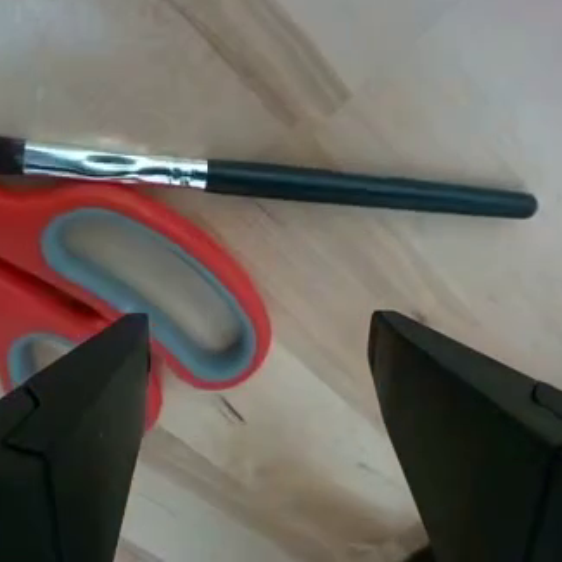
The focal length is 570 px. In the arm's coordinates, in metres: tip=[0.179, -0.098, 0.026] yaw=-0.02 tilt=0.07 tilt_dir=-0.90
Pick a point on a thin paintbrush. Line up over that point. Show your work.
Thin paintbrush: at (256, 173)
Spot straight below the gripper: (253, 260)
Gap right in the picture ≈ 0.000 m
Gap up in the picture ≈ 0.024 m
Picture right, in the arm's axes = (cos(yaw), sin(yaw)) = (cos(-0.02), sin(-0.02)) = (1.000, -0.020)
Picture up, in the arm's axes = (-sin(yaw), cos(yaw)) = (0.020, 1.000)
Move = gap right × picture right + gap up × picture up = 0.000 × (1.000, -0.020) + 0.024 × (0.020, 1.000) = (0.000, 0.024) m
Target = tip + move = (0.179, -0.098) + (0.000, 0.024) = (0.179, -0.074) m
Length of the move = √(0.000² + 0.024²) = 0.024 m
Lined up to begin with (within 0.02 m)? 0.024 ≥ 0.02, so no
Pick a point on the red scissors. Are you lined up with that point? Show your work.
Red scissors: at (57, 277)
Spot straight below the gripper: (253, 260)
Gap right in the picture ≈ -0.048 m
Gap up in the picture ≈ 0.000 m
Picture right, in the arm's axes = (cos(yaw), sin(yaw)) = (cos(-0.02), sin(-0.02)) = (1.000, -0.020)
Picture up, in the arm's axes = (-sin(yaw), cos(yaw)) = (0.020, 1.000)
Move = gap right × picture right + gap up × picture up = -0.048 × (1.000, -0.020) + 0.000 × (0.020, 1.000) = (-0.048, 0.001) m
Target = tip + move = (0.179, -0.098) + (-0.048, 0.001) = (0.131, -0.097) m
Length of the move = √((-0.048)² + 0.001²) = 0.048 m
Lined up (within 0.02 m)? 0.048 ≥ 0.02, so no
